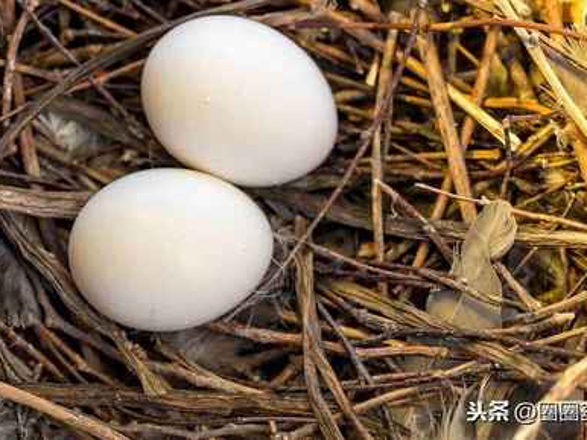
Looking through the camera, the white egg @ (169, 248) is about 25.2 centimetres away.
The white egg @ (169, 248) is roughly 3.0 centimetres across.
